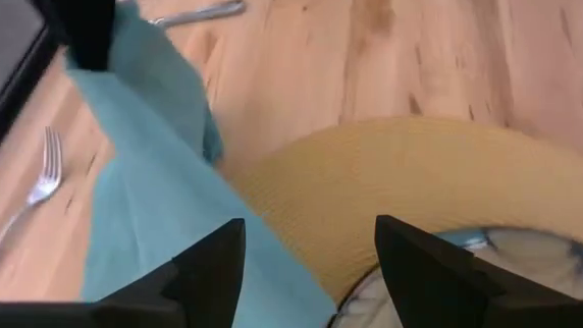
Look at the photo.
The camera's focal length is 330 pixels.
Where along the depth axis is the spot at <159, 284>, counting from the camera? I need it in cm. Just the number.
6.0

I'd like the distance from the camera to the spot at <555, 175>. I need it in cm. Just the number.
22.6

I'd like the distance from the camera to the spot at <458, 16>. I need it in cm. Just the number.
30.9

